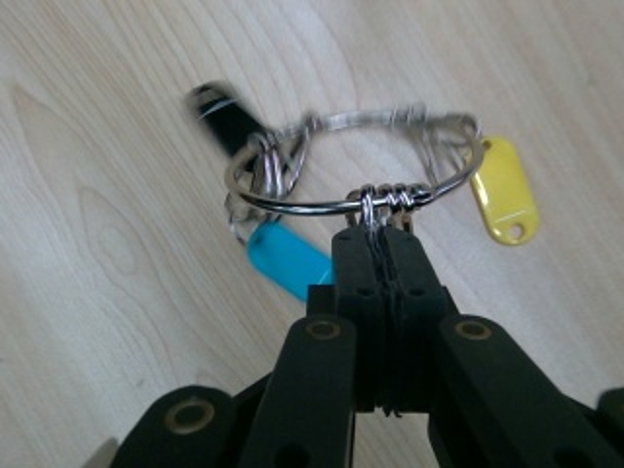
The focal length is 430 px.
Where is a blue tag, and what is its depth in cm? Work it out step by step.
Position in the image: (285, 258)
Opposite edges: (275, 282), (304, 240)
Span in the image = sqrt((304 - 275)**2 + (282 - 240)**2) = 51 px
Physical span ~ 2.2 cm
Depth = focal length * physical span / span in the image = 430 * 2.2 / 51 = 18.5 cm
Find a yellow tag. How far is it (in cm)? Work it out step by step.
Position in the image: (500, 186)
Opposite edges: (483, 140), (521, 243)
Span in the image = sqrt((521 - 483)**2 + (243 - 140)**2) = 110 px
Physical span ~ 4.7 cm
Depth = focal length * physical span / span in the image = 430 * 4.7 / 110 = 18.4 cm
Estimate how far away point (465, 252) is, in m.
0.183
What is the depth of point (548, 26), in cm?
18.5
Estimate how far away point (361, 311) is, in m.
0.082
